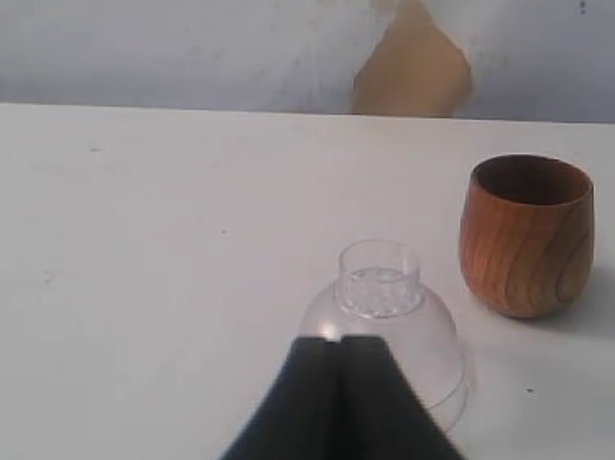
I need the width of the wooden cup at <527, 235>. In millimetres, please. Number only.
71
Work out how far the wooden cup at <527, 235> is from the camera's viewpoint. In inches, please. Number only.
17.2
